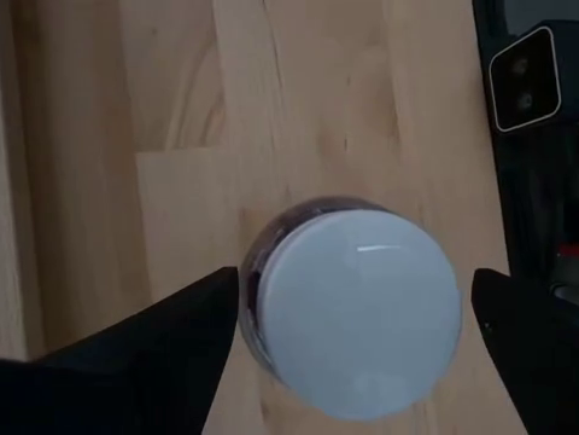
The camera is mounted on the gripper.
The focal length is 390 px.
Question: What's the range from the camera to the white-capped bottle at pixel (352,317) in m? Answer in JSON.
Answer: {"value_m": 0.093}

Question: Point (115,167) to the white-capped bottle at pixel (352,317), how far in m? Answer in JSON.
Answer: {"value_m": 0.158}

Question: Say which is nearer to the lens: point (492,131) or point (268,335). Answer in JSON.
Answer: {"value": "point (268,335)"}

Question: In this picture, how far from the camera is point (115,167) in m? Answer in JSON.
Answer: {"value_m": 0.203}

